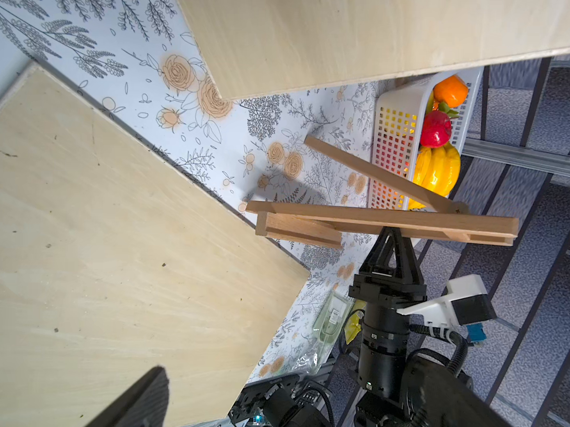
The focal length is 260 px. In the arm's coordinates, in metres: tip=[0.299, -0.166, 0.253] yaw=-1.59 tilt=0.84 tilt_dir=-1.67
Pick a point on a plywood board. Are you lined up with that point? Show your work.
Plywood board: at (91, 272)
Going straight down, the gripper lands at: (99, 196)
Offset right in the picture ≈ -0.027 m
Offset up in the picture ≈ -0.064 m
Picture right, in the arm's axes = (cos(yaw), sin(yaw)) = (cos(-1.59), sin(-1.59)) = (-0.019, -1.000)
Picture up, in the arm's axes = (-sin(yaw), cos(yaw)) = (1.000, -0.019)
Move = offset right * picture right + offset up * picture up = -0.027 * (-0.019, -1.000) + (-0.064) * (1.000, -0.019) = (-0.063, 0.028) m
Target = tip + move = (0.299, -0.166) + (-0.063, 0.028) = (0.236, -0.138) m
Length of the move = sqrt((-0.063)^2 + 0.028^2) = 0.069 m
Lined up (within 0.02 m)? 0.069 >= 0.02, so no
